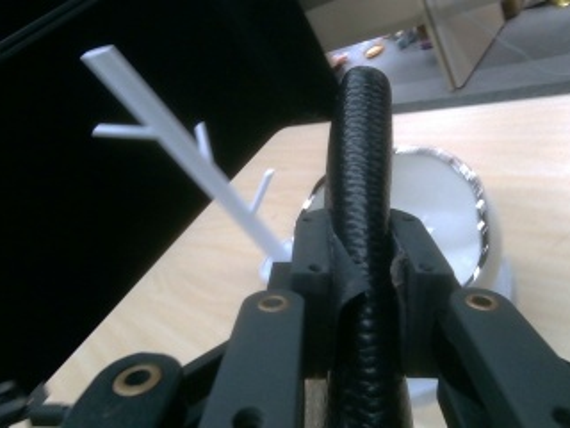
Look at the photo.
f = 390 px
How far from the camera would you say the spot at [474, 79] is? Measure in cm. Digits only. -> 168.3
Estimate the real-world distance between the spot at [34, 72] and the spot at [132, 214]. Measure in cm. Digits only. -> 34.3
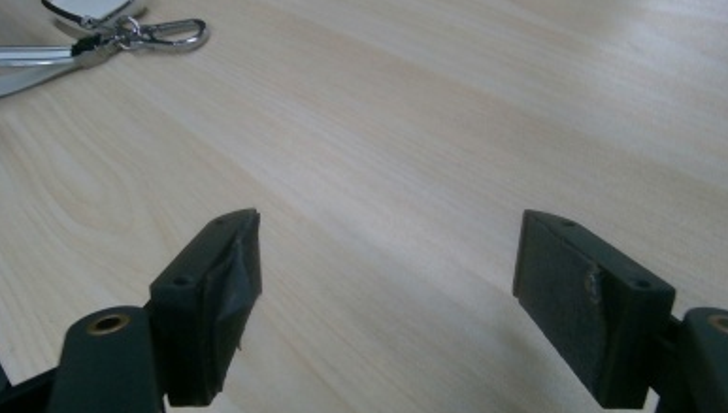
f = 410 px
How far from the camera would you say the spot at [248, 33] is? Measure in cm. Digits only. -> 21.2
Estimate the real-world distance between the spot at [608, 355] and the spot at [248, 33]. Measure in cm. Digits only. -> 21.0
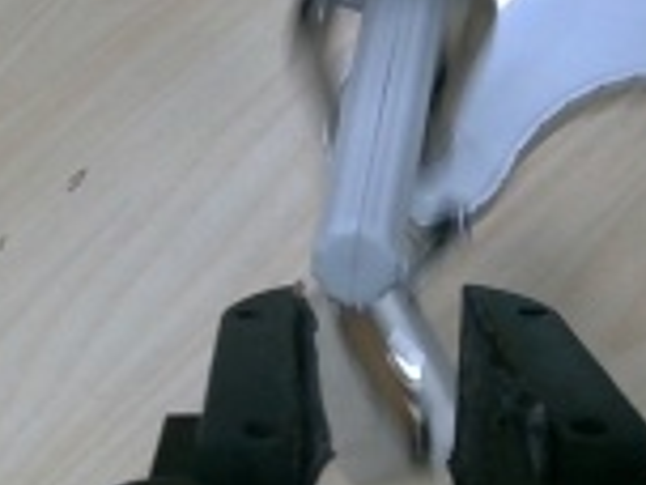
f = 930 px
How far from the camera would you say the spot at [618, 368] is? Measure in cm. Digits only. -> 28.6
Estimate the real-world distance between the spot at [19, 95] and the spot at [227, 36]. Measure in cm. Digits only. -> 7.4
